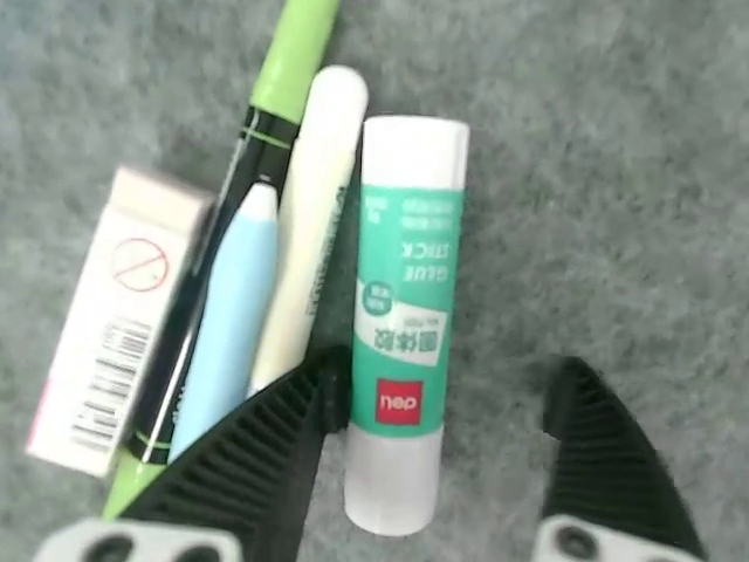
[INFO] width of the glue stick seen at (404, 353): 2cm
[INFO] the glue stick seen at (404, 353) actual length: 9cm
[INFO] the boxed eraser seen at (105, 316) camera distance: 10cm
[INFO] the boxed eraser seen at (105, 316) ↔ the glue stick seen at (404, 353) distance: 6cm
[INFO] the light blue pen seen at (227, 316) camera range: 10cm
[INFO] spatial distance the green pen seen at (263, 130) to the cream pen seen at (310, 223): 2cm
